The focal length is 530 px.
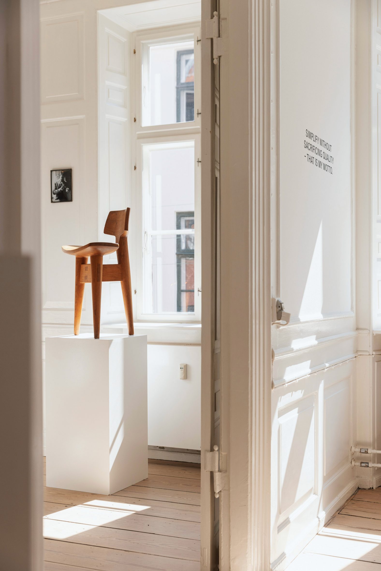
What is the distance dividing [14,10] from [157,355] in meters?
3.63

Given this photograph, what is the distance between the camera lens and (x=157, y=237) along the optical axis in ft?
14.0

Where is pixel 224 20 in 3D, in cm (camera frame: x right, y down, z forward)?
(13, -101, 204)

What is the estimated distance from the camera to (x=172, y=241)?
421 centimetres

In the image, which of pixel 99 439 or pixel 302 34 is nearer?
pixel 302 34

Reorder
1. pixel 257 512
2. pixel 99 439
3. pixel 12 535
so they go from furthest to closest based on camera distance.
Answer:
1. pixel 99 439
2. pixel 257 512
3. pixel 12 535

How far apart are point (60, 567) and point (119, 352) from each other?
50.6 inches

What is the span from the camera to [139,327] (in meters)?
3.98

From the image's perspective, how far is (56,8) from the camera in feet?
13.3

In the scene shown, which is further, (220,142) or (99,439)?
(99,439)

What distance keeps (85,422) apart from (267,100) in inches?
83.6

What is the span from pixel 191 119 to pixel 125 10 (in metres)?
0.91

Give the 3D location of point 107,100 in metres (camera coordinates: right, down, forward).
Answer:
(-0.63, -1.40, 4.04)

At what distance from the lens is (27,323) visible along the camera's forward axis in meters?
0.33

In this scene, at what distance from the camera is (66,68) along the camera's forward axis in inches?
160

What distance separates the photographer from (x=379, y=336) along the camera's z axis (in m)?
3.33

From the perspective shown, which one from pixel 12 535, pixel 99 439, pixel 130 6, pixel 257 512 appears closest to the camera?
pixel 12 535

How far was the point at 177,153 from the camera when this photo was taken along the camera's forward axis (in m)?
4.20

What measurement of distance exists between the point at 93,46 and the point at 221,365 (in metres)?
2.92

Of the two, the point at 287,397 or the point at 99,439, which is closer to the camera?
the point at 287,397

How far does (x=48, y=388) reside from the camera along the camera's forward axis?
330 cm

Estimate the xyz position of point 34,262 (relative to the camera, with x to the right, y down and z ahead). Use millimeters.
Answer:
(-94, -14, 321)

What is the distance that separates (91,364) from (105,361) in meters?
0.11
